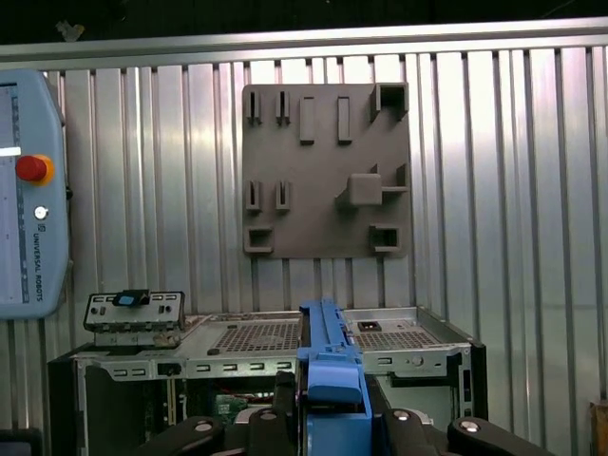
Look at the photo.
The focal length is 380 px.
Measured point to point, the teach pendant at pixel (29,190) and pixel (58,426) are 27.2 cm apart.
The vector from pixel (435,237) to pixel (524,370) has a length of 20.7 cm.
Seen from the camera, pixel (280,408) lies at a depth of 11.5 cm.
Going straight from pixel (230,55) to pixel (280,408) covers 46.3 cm.
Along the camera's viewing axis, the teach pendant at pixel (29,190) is 43.4 cm out.
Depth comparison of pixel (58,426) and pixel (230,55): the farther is pixel (230,55).
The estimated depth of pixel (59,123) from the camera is 43.9 cm.
